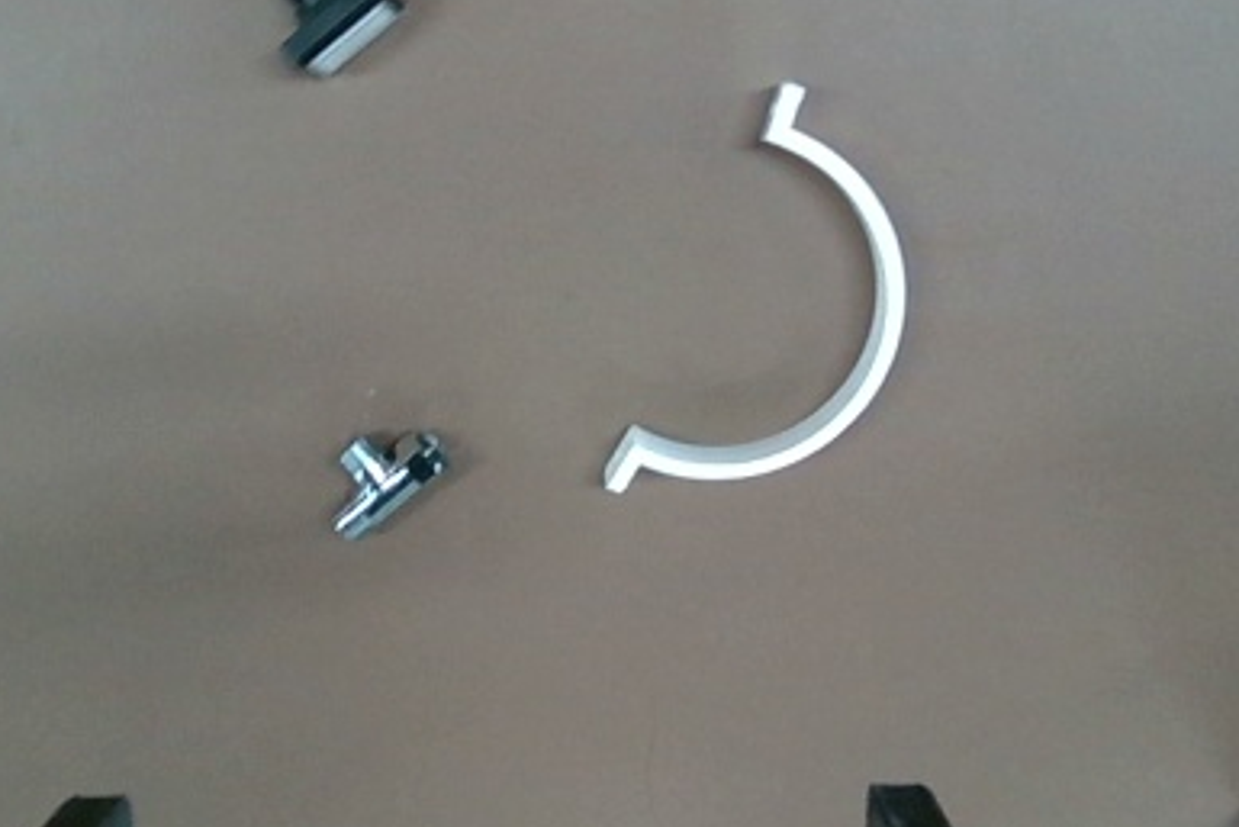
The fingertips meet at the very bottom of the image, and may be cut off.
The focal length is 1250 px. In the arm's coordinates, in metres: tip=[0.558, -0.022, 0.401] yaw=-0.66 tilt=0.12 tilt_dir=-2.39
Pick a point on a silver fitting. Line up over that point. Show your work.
Silver fitting: at (394, 471)
Spot straight below the gripper: (580, 298)
Error right in the image ≈ -0.085 m
Error up in the image ≈ -0.075 m
Image right, in the arm's axes = (cos(yaw), sin(yaw)) = (cos(-0.66), sin(-0.66)) = (0.790, -0.613)
Image up, in the arm's axes = (-sin(yaw), cos(yaw)) = (0.613, 0.790)
Move = error right * image right + error up * image up = -0.085 * (0.790, -0.613) + (-0.075) * (0.613, 0.790) = (-0.113, -0.007) m
New position = tip + move = (0.558, -0.022) + (-0.113, -0.007) = (0.445, -0.029) m
Distance to move = sqrt((-0.113)^2 + (-0.007)^2) = 0.113 m
Lined up to begin with (within 0.02 m)? 0.113 >= 0.02, so no
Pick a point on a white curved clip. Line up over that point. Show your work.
White curved clip: at (645, 448)
Spot straight below the gripper: (580, 298)
Error right in the image ≈ 0.028 m
Error up in the image ≈ -0.067 m
Image right, in the arm's axes = (cos(yaw), sin(yaw)) = (cos(-0.66), sin(-0.66)) = (0.790, -0.613)
Image up, in the arm's axes = (-sin(yaw), cos(yaw)) = (0.613, 0.790)
Move = error right * image right + error up * image up = 0.028 * (0.790, -0.613) + (-0.067) * (0.613, 0.790) = (-0.019, -0.070) m
New position = tip + move = (0.558, -0.022) + (-0.019, -0.070) = (0.539, -0.092) m
Distance to move = sqrt((-0.019)^2 + (-0.070)^2) = 0.073 m
Lined up to begin with (within 0.02 m)? 0.073 >= 0.02, so no
